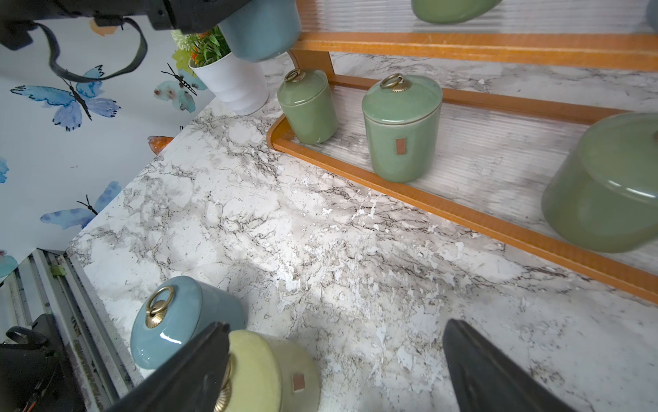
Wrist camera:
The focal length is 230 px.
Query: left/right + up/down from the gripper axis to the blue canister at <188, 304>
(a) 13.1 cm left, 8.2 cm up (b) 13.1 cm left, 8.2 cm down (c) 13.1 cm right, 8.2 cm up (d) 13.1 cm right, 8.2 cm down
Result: b
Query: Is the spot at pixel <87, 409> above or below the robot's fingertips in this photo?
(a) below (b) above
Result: a
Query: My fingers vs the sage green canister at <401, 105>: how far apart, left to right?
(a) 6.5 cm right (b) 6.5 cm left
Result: a
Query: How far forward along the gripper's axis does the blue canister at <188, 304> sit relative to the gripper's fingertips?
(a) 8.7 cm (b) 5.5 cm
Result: a
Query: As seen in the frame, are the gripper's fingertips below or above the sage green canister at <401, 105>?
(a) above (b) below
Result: b
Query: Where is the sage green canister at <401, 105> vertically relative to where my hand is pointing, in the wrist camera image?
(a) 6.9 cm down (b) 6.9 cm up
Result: b
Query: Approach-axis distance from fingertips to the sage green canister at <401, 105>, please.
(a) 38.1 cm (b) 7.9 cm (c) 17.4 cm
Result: c
